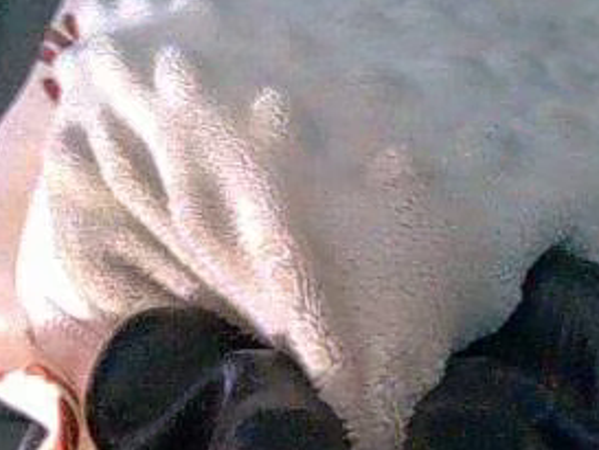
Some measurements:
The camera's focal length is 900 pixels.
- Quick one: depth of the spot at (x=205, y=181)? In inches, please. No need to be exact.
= 4
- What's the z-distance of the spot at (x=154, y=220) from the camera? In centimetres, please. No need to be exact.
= 11
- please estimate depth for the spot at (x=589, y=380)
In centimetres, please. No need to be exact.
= 9
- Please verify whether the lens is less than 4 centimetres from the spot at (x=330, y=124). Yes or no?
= no
